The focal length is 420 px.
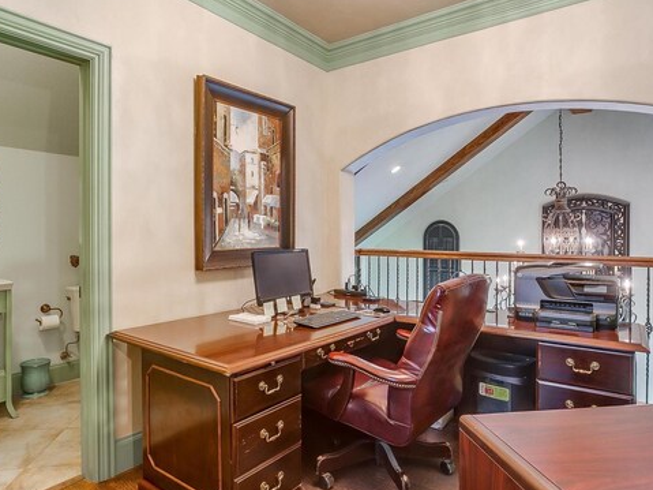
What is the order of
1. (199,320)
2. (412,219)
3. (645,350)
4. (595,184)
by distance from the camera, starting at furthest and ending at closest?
(412,219) > (595,184) > (199,320) > (645,350)

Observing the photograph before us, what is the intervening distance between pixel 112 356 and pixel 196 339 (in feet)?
1.76

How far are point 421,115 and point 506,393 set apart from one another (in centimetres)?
204

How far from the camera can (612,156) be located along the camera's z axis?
6.60 meters

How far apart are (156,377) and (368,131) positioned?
2.40 metres

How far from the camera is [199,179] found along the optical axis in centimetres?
257

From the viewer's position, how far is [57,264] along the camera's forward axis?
143 inches

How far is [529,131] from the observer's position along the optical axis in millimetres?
7397

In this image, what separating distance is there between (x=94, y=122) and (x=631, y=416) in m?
2.46

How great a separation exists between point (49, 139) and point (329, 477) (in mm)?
3319

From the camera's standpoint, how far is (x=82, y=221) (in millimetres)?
2182

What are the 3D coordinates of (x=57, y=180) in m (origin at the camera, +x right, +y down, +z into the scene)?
(-2.31, -0.55, 3.60)

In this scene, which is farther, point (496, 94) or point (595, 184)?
point (595, 184)

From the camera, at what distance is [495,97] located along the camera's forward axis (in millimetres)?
2844

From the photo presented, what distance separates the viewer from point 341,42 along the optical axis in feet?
11.4

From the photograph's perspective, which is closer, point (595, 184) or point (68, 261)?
point (68, 261)

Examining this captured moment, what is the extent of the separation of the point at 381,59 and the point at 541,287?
6.93ft

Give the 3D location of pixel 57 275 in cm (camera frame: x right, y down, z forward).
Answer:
(-233, 26, 363)

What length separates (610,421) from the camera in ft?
3.16

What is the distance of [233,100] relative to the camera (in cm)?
274

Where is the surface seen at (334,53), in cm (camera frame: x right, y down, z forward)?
(7, -163, 355)

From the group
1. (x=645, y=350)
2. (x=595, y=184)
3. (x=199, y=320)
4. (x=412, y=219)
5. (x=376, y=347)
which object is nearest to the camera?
(x=645, y=350)
